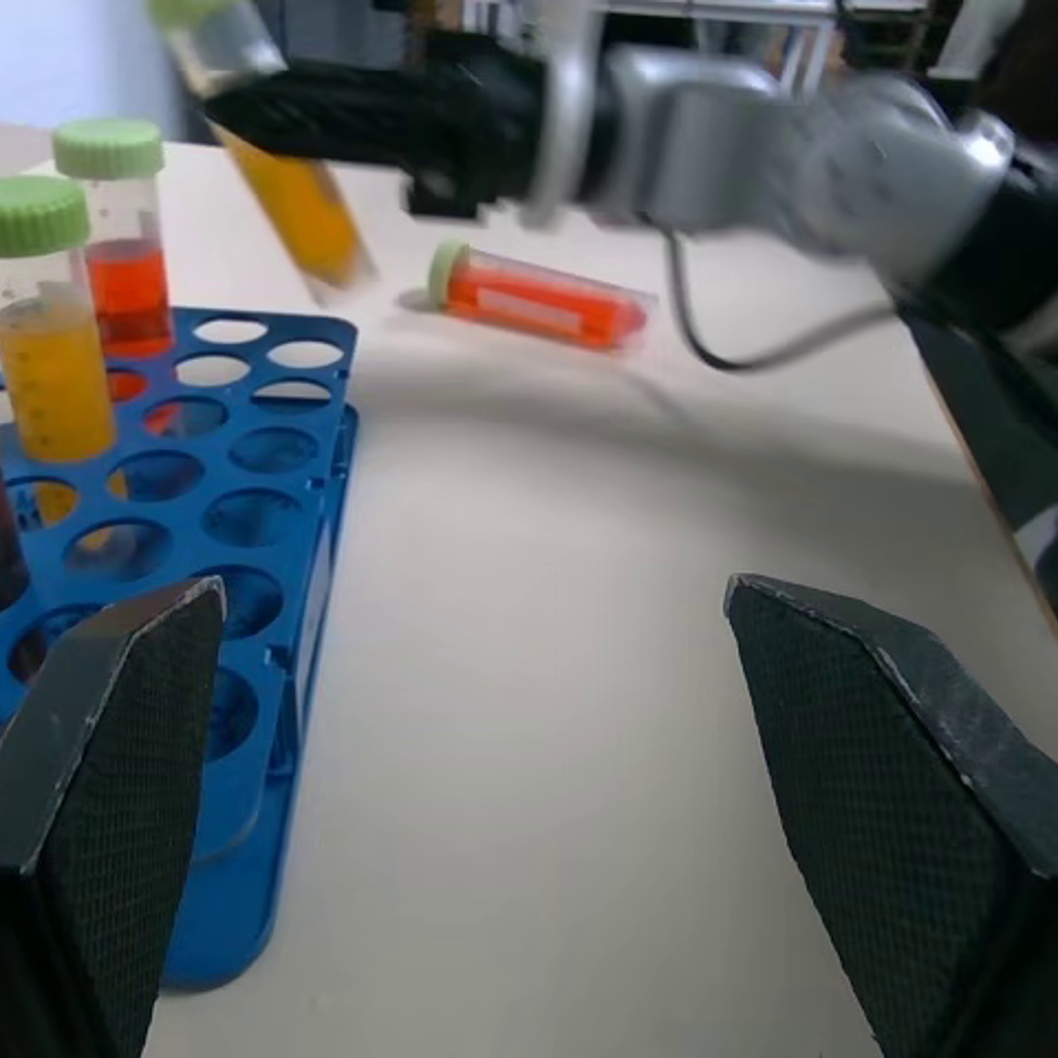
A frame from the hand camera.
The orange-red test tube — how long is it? approx. 4.3 inches
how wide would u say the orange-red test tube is approx. 1.3 inches
